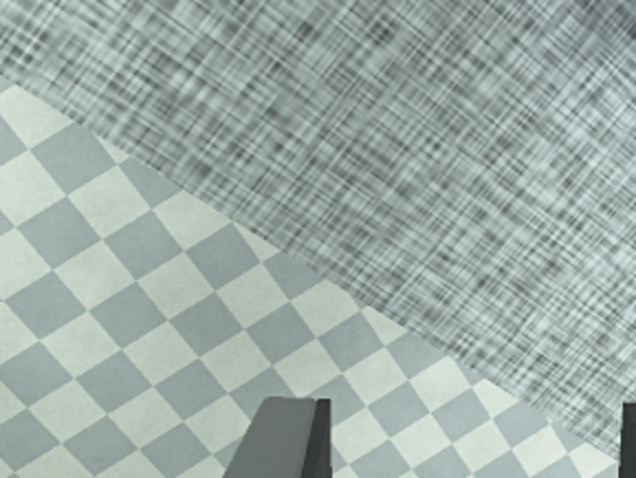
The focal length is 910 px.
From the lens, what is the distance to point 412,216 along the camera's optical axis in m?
0.27

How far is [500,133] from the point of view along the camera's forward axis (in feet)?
0.87

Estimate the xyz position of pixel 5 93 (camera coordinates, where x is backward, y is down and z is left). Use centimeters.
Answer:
(-23.9, -3.7, 7.9)

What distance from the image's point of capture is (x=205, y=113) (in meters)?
0.25

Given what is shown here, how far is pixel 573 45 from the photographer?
258mm

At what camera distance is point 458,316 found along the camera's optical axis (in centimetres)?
29.1

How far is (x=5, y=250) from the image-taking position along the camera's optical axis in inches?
10.12

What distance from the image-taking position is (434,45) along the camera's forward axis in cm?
25.1

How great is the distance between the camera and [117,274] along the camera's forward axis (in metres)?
0.27

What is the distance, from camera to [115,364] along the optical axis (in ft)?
0.91
